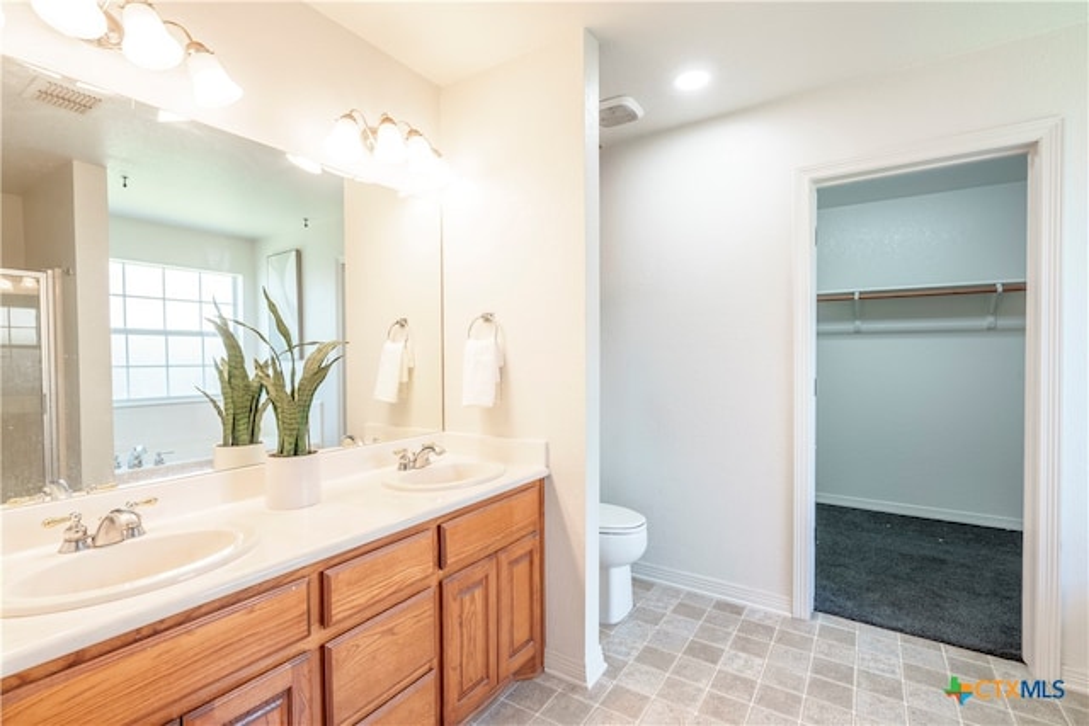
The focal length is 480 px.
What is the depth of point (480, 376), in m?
1.927
